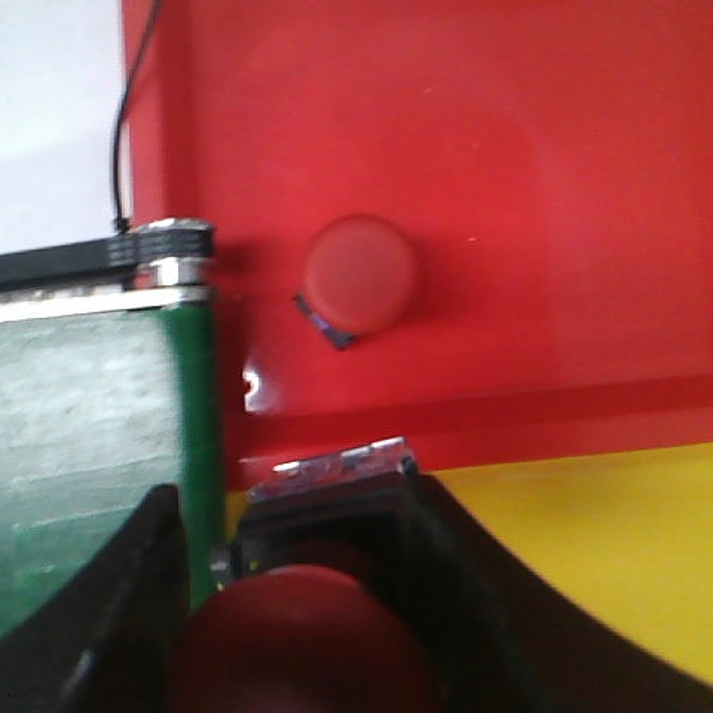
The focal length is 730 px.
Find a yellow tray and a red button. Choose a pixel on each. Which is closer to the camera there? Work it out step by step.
Yellow tray: at (618, 551), depth ≈ 30.1 cm
Red button: at (299, 646), depth ≈ 8.7 cm
Comparison: 8.7 < 30.1
Closer to the camera: red button
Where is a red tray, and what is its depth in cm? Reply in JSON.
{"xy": [484, 134], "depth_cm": 31.0}
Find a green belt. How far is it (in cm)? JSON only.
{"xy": [11, 492], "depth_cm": 23.7}
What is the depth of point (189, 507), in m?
0.237
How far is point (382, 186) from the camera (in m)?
0.309
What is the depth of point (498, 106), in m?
0.311
